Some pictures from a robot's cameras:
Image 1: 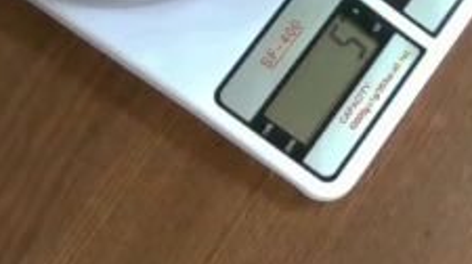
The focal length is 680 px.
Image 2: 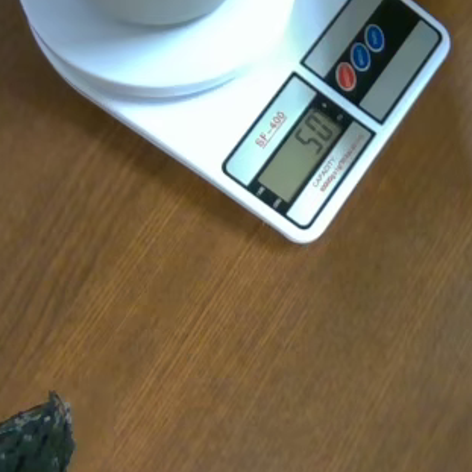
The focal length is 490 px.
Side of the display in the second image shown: right.
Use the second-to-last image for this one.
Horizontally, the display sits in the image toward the right.
